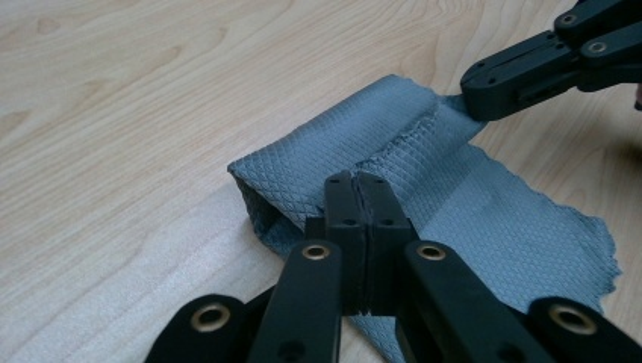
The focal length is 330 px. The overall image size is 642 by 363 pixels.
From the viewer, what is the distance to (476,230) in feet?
0.51

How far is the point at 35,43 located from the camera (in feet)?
0.59

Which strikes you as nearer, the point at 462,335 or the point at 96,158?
the point at 462,335

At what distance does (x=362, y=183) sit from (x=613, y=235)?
0.531ft

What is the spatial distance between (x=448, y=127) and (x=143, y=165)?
0.14 metres

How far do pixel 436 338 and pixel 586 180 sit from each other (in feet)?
0.63

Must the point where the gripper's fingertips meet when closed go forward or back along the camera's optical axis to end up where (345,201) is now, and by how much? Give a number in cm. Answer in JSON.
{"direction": "back", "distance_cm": 2.8}

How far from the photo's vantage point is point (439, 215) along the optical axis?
15.7cm

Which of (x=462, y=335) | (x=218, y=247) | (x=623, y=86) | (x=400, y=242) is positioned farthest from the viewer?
(x=623, y=86)

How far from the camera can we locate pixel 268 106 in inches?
7.16

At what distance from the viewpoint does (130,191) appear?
5.60 inches

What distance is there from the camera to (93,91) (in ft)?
0.55

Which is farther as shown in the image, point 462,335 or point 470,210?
point 470,210

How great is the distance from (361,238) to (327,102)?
130 mm

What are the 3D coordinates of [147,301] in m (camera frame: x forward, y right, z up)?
(0.120, -0.064, -0.044)

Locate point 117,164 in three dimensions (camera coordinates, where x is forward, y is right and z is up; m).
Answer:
(0.148, -0.093, 0.008)

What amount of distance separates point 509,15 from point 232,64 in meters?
0.25

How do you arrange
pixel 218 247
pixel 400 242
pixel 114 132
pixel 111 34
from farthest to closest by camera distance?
pixel 111 34 → pixel 114 132 → pixel 218 247 → pixel 400 242

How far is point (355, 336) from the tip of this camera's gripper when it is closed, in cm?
4.7

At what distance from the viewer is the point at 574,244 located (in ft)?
0.53

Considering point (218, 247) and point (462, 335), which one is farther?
point (218, 247)

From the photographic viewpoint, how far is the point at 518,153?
0.19 meters

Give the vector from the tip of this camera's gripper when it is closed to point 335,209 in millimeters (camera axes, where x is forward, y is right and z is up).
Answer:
(-31, -6, 1)

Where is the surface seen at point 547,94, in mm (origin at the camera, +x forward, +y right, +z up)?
(137, 95, 37)

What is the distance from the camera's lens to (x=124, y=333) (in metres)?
0.11

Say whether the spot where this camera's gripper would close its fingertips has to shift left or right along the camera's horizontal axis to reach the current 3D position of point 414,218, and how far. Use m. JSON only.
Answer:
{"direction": "right", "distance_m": 0.033}

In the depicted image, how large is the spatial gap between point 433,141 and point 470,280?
71 millimetres
